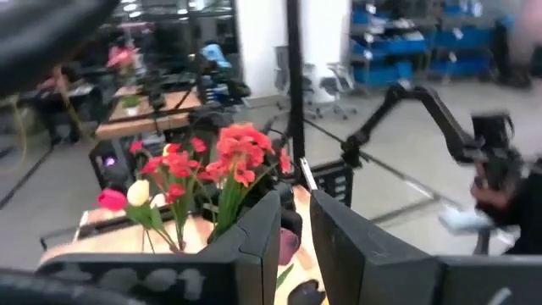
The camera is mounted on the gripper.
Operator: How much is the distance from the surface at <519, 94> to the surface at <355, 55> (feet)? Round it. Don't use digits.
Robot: Ten feet
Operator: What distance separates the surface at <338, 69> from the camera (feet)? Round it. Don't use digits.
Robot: Fourteen feet
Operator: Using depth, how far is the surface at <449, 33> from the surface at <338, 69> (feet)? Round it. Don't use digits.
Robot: Nine feet
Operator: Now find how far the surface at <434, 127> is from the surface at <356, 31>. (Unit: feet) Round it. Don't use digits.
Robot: Seven feet
